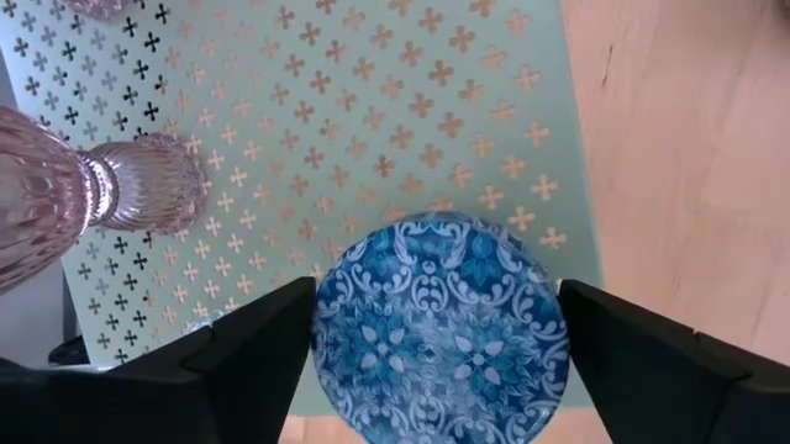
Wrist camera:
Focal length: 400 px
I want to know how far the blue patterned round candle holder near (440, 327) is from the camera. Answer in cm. 10.0 centimetres
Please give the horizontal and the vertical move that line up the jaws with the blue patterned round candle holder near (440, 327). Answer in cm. right 0.0 centimetres; down 0.3 centimetres
